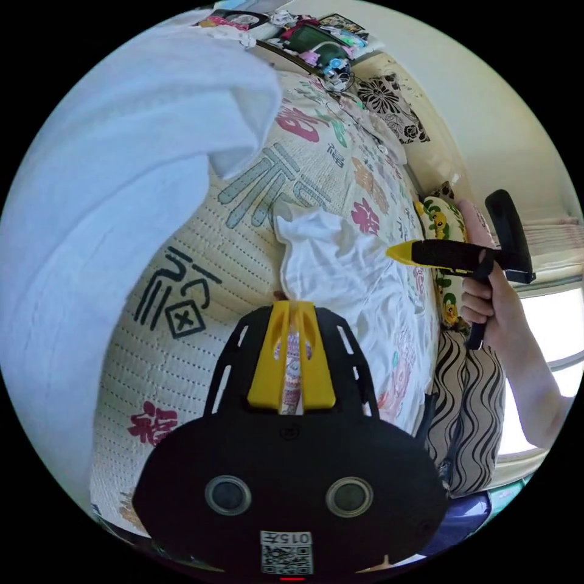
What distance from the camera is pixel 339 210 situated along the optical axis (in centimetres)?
24.0

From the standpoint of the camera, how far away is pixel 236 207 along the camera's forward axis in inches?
5.47

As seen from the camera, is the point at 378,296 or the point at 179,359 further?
the point at 378,296

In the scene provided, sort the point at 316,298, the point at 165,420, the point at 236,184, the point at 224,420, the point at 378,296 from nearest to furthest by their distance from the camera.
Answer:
the point at 224,420, the point at 165,420, the point at 236,184, the point at 316,298, the point at 378,296

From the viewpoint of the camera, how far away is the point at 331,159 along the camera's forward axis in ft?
0.854

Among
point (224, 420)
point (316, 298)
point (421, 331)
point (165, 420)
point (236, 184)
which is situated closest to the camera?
point (224, 420)

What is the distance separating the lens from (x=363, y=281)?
24.3 centimetres

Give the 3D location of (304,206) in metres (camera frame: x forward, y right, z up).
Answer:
(0.197, 0.013, 0.116)

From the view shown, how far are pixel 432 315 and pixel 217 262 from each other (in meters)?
0.901

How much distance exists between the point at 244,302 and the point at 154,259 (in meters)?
0.079

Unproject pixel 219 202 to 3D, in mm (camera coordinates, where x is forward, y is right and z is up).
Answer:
(128, -66, 85)

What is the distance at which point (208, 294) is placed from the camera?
11.9cm

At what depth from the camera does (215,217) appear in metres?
0.126

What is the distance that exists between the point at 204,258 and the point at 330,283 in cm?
14.3

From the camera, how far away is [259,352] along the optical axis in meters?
0.081

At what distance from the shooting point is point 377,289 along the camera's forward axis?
0.867ft

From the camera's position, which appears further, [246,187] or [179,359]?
[246,187]

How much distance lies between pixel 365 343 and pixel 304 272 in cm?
14.1

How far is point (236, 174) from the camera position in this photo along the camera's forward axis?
0.454 feet

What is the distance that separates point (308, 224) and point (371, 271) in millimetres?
131

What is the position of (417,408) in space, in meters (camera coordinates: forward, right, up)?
(0.442, 0.447, -0.399)

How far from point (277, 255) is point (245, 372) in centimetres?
12.0

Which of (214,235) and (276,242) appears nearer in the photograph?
(214,235)
